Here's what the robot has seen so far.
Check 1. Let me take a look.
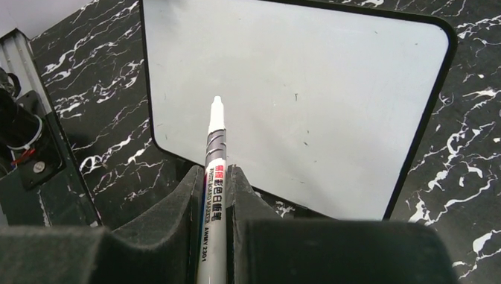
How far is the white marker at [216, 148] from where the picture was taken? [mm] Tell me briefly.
Somewhere near 153 mm.
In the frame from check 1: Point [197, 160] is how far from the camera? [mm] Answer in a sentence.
That's 403 mm.
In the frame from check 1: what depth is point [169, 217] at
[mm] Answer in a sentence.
The depth is 87 mm.
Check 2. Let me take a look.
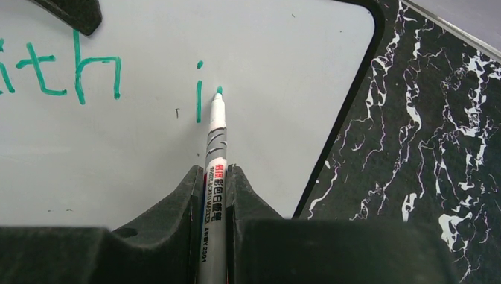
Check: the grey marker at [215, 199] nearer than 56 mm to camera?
no
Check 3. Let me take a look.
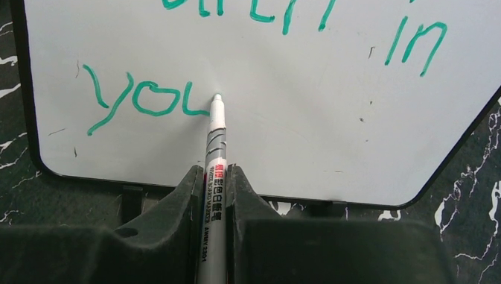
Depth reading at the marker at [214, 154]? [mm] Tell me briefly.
149 mm or so.
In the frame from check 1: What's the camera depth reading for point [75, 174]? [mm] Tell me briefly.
Close to 469 mm.
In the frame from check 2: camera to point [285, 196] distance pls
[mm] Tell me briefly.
Close to 252 mm.
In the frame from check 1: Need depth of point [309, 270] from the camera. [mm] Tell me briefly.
31 mm.
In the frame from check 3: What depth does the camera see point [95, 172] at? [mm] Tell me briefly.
Close to 215 mm.
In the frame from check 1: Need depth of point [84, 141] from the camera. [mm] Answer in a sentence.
It's roughly 492 mm from the lens.
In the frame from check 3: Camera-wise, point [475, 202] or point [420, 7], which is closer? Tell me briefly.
point [420, 7]
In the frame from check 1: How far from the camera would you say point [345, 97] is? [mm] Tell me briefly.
About 278 mm.
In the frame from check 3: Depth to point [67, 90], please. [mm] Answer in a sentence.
It's roughly 176 mm from the lens.
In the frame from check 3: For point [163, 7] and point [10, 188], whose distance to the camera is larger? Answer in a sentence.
Point [10, 188] is the more distant one.
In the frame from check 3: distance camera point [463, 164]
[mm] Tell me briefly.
Maybe 364 mm.
